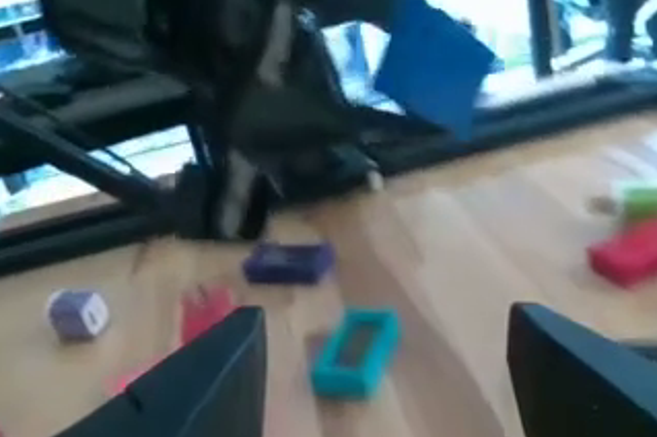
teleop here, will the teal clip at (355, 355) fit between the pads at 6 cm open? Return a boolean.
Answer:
True
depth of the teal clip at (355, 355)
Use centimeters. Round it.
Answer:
39 cm
